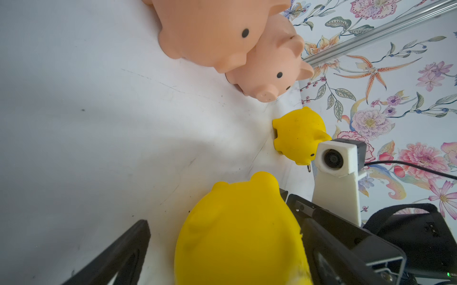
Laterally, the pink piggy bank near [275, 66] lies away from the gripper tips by 6.1 centimetres right.
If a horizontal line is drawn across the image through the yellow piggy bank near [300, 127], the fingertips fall below it.
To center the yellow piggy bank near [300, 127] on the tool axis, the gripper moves 15.1 centimetres right and 3.9 centimetres down.
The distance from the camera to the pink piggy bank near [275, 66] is 20.2 centimetres.
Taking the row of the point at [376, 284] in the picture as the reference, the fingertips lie above it.
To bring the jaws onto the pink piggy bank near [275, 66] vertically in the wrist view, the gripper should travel 7.3 centimetres up.
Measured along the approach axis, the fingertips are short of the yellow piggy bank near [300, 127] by 23.9 centimetres.
